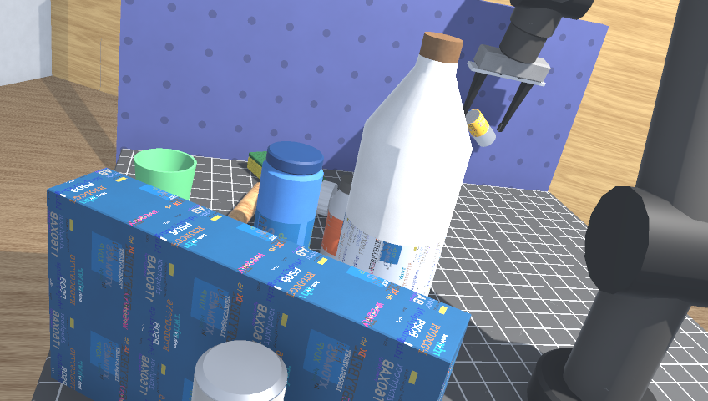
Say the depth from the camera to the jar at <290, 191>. 61.5 cm
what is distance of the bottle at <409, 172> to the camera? 43.8 cm
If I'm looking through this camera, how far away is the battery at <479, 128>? 97.6 cm
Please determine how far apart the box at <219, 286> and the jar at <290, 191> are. 25.4 cm
